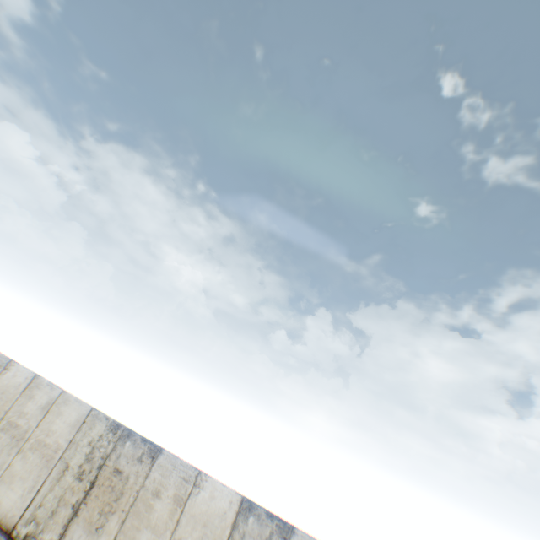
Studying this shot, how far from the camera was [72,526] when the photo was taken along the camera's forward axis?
6465 millimetres

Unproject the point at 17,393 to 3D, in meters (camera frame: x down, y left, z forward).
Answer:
(3.78, 7.74, 8.27)

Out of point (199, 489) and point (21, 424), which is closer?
point (199, 489)

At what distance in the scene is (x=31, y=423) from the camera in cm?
778

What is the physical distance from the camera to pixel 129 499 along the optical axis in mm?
6613

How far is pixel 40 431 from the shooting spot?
7.64 m

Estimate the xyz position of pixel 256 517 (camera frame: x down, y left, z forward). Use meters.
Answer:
(5.68, 0.30, 6.20)

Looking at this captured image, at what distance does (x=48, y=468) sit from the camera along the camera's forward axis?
7.14m

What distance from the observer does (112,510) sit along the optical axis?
21.4 feet

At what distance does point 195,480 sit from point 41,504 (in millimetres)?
3918

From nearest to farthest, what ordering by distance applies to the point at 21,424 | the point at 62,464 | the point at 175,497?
the point at 175,497, the point at 62,464, the point at 21,424

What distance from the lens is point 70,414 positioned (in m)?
7.79

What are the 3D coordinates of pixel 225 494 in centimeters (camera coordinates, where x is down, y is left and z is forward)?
(539, 106, 647)

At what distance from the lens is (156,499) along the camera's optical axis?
6.56m

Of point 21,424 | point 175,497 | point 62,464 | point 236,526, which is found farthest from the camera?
point 21,424

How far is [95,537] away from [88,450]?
1859 mm

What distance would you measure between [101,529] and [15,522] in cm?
227

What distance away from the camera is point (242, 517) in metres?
6.22

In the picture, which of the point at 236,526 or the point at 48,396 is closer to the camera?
the point at 236,526

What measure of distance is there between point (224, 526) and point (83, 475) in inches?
155

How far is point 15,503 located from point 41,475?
72cm

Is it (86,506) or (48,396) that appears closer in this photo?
(86,506)

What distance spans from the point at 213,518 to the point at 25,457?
5.48 m
